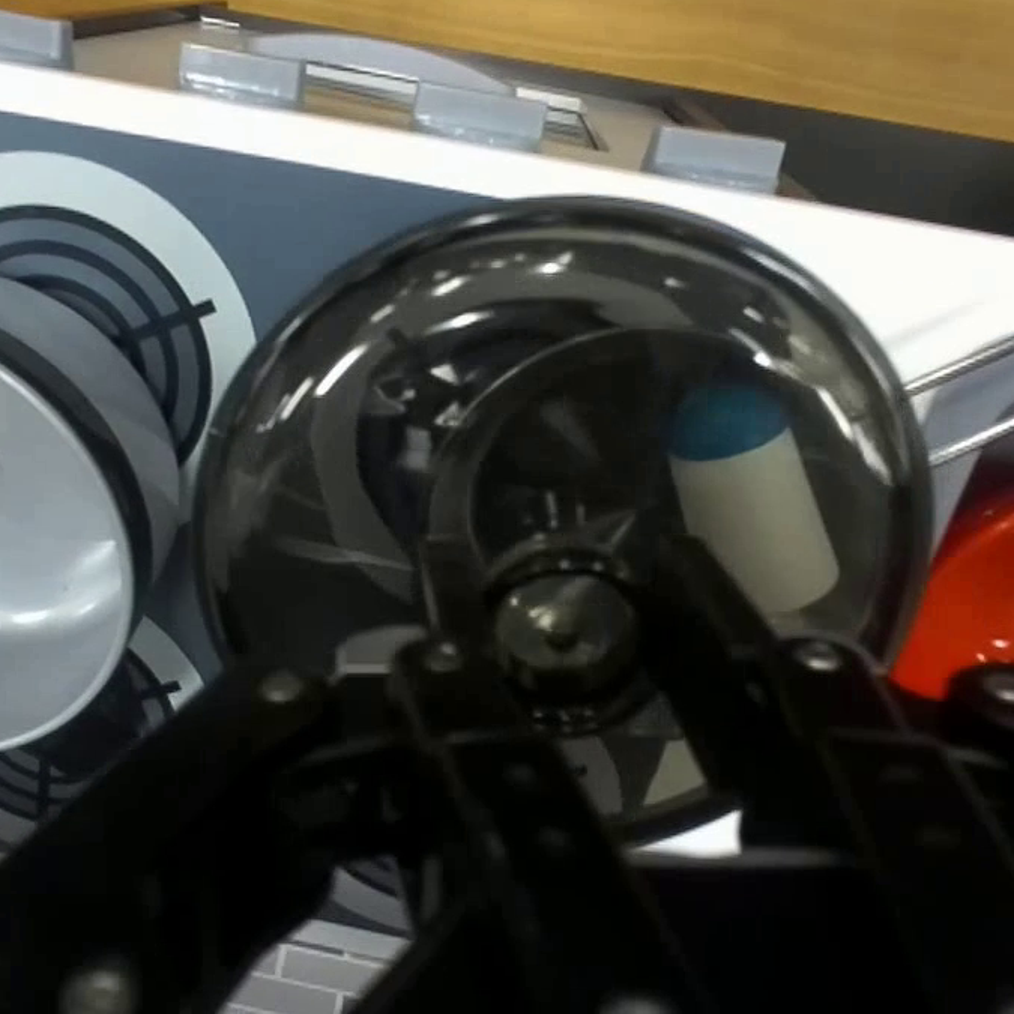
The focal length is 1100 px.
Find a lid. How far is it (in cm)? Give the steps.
Location: (574, 377)
Edges: (261, 344), (897, 629)
Size in the image = √((897 − 261)² + (629 − 344)²) = 697 px
Actual size ≈ 10.9 cm
Depth = focal length × actual size / size in the image = 1100 × 10.9 / 697 = 17.2 cm
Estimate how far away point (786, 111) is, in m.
0.690
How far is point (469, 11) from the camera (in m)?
0.729
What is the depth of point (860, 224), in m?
0.266
